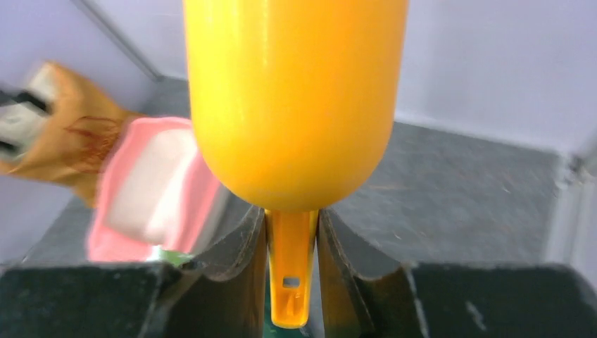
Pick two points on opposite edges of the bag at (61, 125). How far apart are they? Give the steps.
Real size ≈ 28.1 cm
Edges: (34, 180), (86, 78)
Apparent size = √((86 - 34)² + (180 - 78)²) = 114 px
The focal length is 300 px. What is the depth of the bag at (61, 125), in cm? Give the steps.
Distance from the camera = focal length × real size / apparent size = 300 × 28.1 / 114 = 73.9 cm
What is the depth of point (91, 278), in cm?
3.3
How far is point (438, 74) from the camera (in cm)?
52.3
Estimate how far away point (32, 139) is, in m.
0.811
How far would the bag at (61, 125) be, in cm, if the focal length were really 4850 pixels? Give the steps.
Distance from the camera = focal length × real size / apparent size = 4850 × 28.1 / 114 = 1195.5 cm
